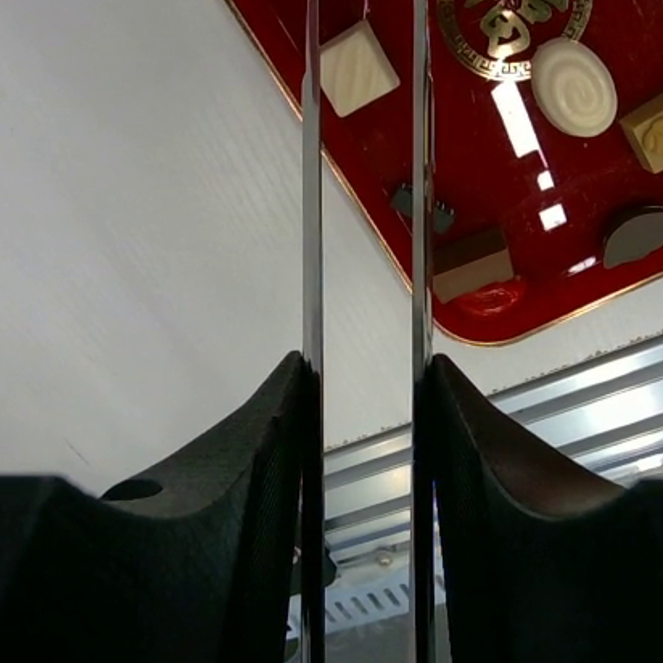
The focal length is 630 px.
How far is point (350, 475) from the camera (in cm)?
33.8
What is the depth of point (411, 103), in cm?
24.2
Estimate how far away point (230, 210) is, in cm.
27.1
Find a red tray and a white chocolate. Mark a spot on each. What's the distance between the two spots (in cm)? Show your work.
Red tray: pixel (642, 29), depth ≈ 22.4 cm
White chocolate: pixel (575, 89), depth ≈ 22.4 cm
Difference across the image ≈ 3.3 cm
Depth difference = 22.4 - 22.4 = 0.0 cm
Total distance = sqrt(difference across the image^2 + depth difference^2) = sqrt(3.3^2 + 0.0^2) = 3.3 cm
